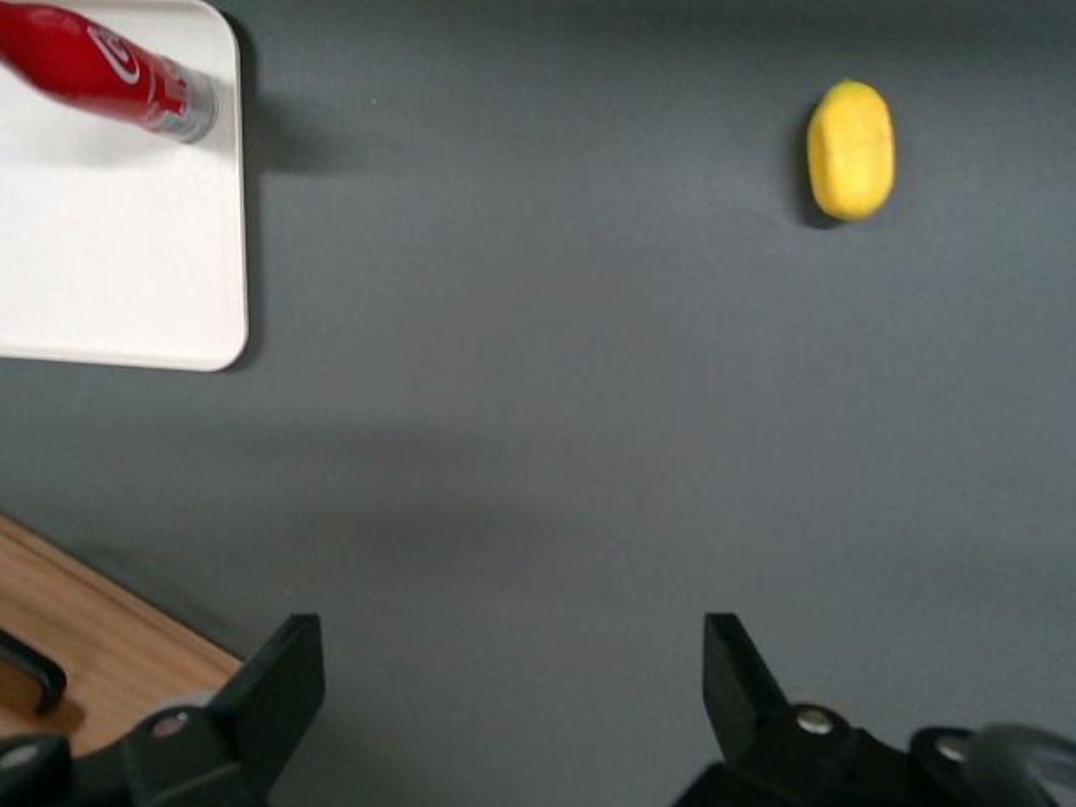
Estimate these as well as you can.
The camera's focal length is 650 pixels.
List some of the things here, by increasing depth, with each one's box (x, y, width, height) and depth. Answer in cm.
1. red bottle: [0, 0, 217, 143]; 35.3 cm
2. yellow lemon: [807, 79, 87, 141]; 39.9 cm
3. white tray: [0, 0, 247, 372]; 49.3 cm
4. wooden drawer: [0, 514, 240, 241]; 49.7 cm

